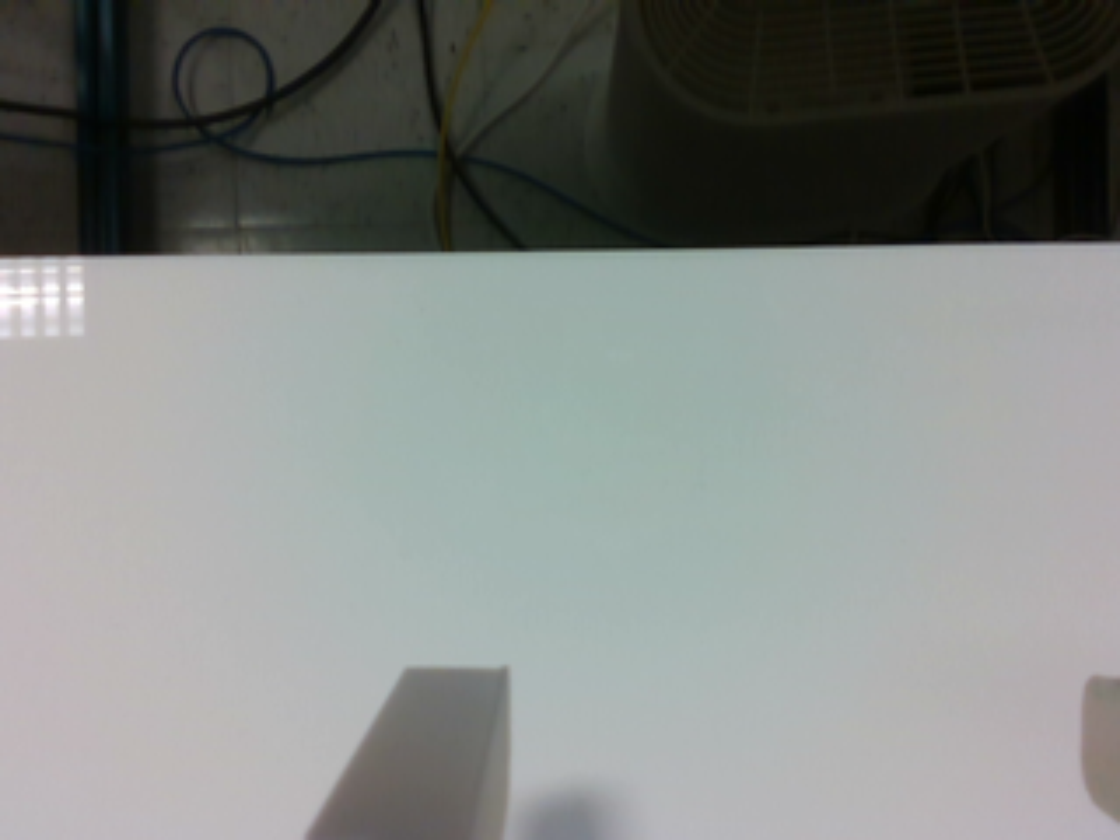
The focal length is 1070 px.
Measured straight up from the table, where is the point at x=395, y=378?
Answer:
0 millimeters
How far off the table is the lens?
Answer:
321 millimeters
